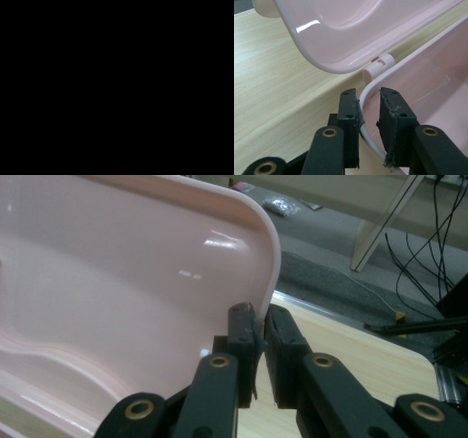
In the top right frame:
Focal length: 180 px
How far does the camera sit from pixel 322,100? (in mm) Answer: approx. 240 mm
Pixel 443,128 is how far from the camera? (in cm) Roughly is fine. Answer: approx. 22 cm
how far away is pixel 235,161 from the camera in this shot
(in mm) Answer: approx. 190 mm
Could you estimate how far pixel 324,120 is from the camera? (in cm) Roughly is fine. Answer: approx. 22 cm
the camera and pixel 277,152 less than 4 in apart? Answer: nope
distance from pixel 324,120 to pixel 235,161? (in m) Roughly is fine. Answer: approx. 0.10 m
